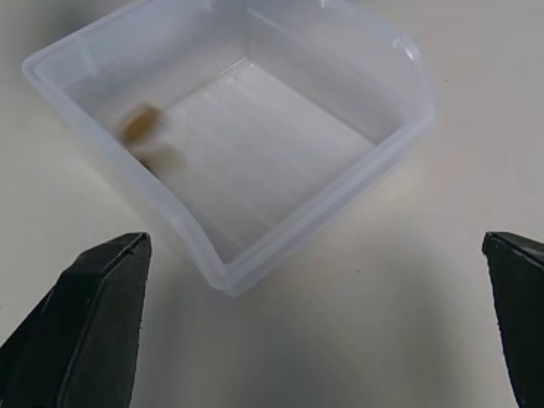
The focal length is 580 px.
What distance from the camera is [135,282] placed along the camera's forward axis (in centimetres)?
10.7

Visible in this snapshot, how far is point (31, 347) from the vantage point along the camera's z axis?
7.6cm

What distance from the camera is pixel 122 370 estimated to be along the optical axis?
9.3 cm

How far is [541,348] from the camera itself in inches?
3.80

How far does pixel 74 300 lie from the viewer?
86 mm

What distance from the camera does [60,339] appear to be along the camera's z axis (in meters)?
0.077

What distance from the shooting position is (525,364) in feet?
0.335
